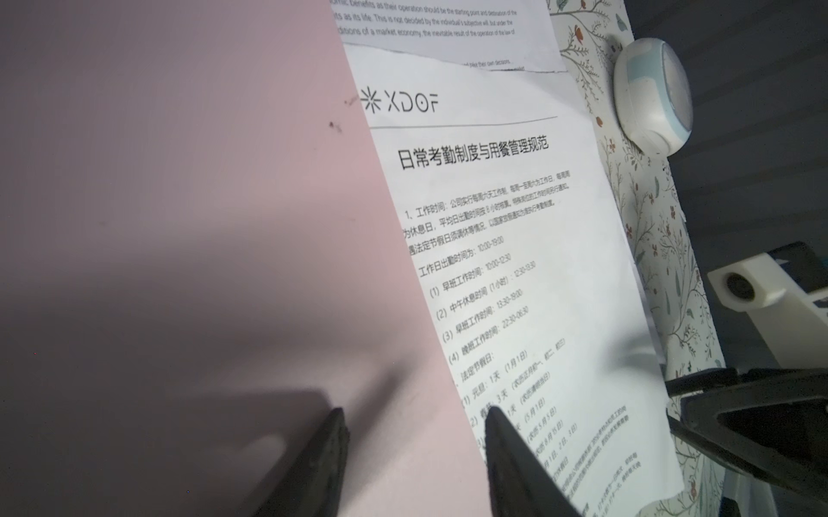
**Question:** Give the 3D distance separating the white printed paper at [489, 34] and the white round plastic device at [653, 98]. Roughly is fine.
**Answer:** 18 cm.

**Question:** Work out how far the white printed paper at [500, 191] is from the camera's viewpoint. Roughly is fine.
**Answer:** 16 cm.

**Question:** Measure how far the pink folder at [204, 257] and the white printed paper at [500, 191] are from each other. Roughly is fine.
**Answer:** 14 cm.

